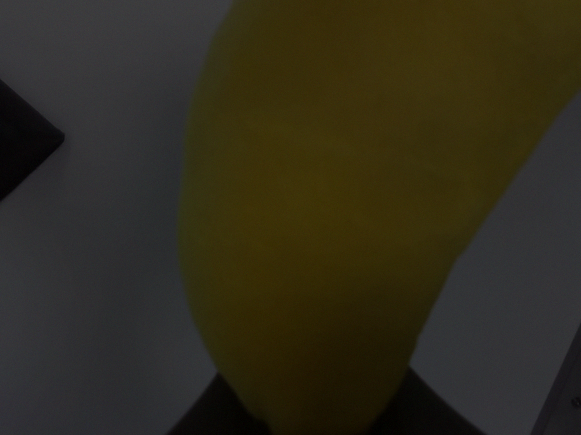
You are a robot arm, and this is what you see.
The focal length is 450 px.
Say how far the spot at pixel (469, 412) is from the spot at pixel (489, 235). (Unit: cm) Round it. 11 centimetres
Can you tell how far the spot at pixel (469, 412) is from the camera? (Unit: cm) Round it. 27 centimetres
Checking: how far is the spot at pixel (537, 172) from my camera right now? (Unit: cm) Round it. 30 centimetres
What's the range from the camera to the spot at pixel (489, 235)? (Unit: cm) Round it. 29 centimetres
